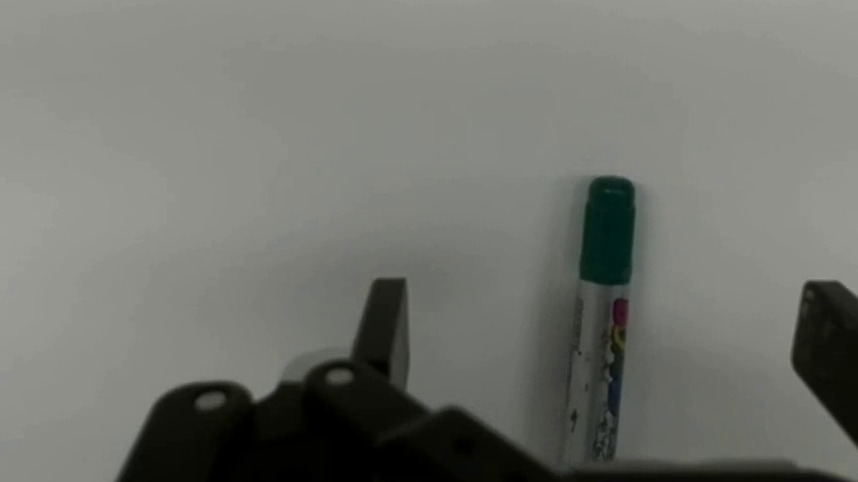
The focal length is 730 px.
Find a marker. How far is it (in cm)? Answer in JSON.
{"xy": [601, 314], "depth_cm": 23.7}
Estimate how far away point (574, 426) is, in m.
0.247
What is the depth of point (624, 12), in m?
0.232
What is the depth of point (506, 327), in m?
0.255
